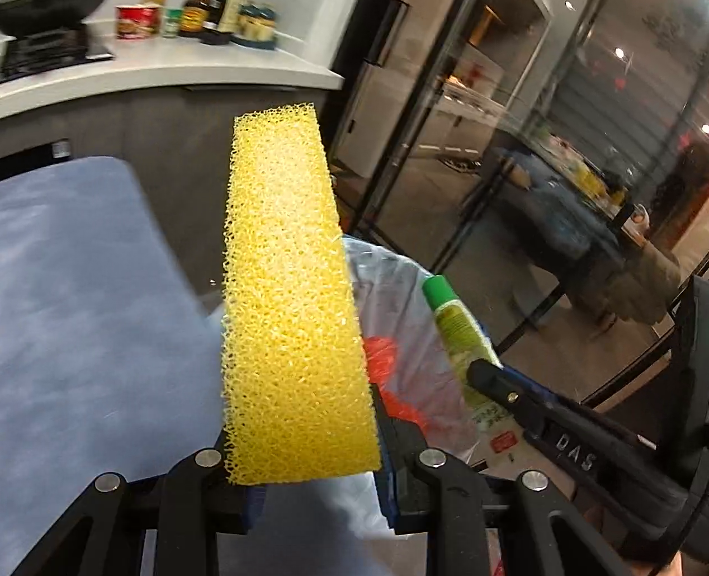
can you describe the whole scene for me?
a black gripper is holding up a porous yellow sponge in a kitchen, with a blue-grey surface on the left and a lined bin behind it. there's a pale counter with bottles and a stove at the back. on the right, dark-framed glass shows reflections of the room.
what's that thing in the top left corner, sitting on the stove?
a dark pan or wok
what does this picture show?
a black gripper holding a long yellow sponge in a kitchen, near a bin with a clear liner.
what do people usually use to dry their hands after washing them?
a towel
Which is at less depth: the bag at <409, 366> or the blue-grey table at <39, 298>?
The blue-grey table
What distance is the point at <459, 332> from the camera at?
Approx. 21.5 cm
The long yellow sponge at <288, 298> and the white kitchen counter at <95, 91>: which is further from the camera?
The white kitchen counter
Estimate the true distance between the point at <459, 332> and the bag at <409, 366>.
Approx. 21.7 cm
